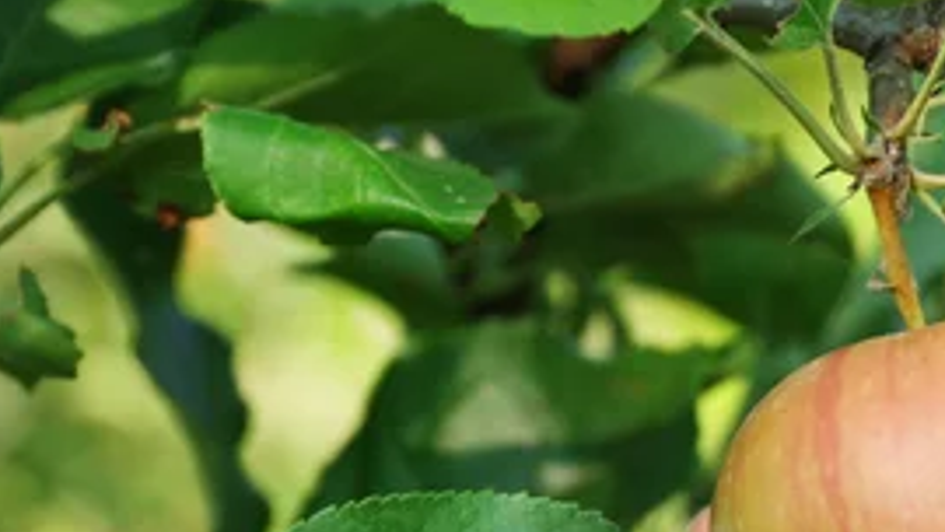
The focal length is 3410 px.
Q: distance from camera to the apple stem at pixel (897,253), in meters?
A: 0.389m
